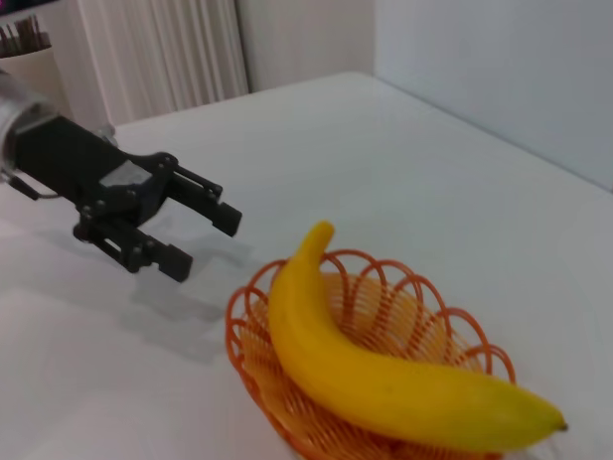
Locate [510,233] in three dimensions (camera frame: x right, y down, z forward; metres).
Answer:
(0.157, 0.003, 0.464)

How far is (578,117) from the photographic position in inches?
20.28

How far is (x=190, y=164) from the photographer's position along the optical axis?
0.630 metres

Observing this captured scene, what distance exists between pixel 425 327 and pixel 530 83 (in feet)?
1.016

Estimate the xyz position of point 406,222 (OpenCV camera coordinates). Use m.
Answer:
(0.082, -0.007, 0.492)

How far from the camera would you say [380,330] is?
0.372m

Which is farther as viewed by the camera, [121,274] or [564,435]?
[121,274]

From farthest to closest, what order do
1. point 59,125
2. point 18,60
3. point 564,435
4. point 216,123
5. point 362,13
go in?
point 18,60 > point 362,13 > point 216,123 > point 59,125 > point 564,435

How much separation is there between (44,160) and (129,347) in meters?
0.131

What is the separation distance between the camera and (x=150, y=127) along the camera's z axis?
727 millimetres

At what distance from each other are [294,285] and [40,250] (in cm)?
27.4

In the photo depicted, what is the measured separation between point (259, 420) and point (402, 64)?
1.715 feet

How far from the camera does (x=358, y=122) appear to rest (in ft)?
2.227

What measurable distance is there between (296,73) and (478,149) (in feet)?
2.501

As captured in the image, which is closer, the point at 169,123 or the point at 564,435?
the point at 564,435

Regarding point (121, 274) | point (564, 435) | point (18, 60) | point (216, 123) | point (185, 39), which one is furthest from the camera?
point (18, 60)

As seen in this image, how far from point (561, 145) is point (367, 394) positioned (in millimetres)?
363

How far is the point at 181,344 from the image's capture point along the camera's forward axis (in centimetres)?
39.5

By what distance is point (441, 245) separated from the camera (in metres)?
0.459

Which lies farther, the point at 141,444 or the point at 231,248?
the point at 231,248

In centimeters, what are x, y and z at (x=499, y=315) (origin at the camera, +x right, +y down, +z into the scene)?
(12.4, 5.5, 38.8)

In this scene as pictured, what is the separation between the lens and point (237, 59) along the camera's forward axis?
1.535 metres

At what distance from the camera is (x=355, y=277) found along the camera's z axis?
38.7 centimetres
